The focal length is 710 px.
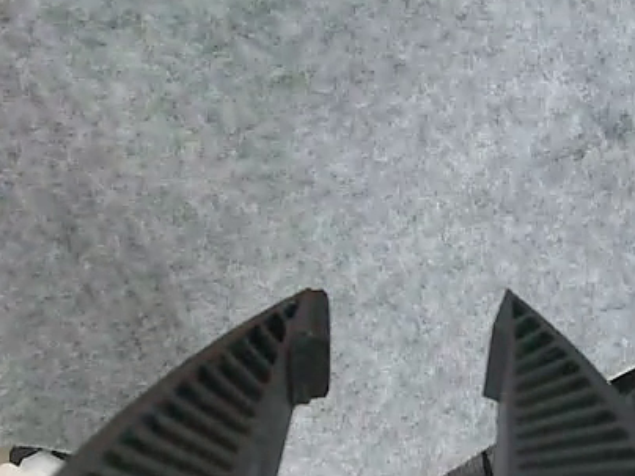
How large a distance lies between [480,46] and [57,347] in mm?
188

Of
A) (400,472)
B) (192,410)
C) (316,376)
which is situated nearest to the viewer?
(192,410)

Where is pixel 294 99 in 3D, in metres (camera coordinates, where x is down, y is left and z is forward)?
(-0.050, 0.008, 0.255)

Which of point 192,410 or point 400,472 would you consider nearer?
point 192,410

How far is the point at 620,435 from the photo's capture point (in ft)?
0.30

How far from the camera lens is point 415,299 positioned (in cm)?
27.7

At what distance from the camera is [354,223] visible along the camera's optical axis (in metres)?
0.27

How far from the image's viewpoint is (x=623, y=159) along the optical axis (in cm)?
27.5

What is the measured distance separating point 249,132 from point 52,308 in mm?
92

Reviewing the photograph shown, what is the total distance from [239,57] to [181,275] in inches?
3.20

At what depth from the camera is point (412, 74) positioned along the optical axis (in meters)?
0.26

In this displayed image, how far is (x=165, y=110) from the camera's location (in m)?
0.25

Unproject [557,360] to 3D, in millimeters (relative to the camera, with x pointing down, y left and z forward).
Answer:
(19, -37, 107)

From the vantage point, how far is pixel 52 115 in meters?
0.25

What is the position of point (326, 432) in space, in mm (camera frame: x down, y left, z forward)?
(76, -4, 283)

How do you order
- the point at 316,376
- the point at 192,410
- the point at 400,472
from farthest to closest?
the point at 400,472, the point at 316,376, the point at 192,410

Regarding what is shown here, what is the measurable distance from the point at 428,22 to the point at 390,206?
70 millimetres

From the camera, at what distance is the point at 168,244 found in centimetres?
26.0

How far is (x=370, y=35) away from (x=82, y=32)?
0.10m

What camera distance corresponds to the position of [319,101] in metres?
0.26

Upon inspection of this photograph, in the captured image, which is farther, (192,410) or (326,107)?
(326,107)

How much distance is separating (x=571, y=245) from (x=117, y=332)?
17.8 cm
